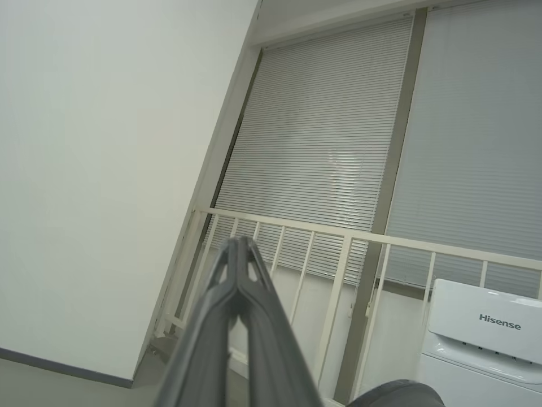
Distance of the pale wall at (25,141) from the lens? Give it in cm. The depth is 95.4 cm.
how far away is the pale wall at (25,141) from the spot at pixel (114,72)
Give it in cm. About 43.8 cm.
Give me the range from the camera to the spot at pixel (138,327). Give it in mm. About 1109 mm from the camera.
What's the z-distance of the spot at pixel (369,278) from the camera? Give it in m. That's 1.192 m.
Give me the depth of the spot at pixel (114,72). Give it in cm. Roughly 106.1 cm from the viewpoint.
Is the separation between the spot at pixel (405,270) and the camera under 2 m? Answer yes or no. yes
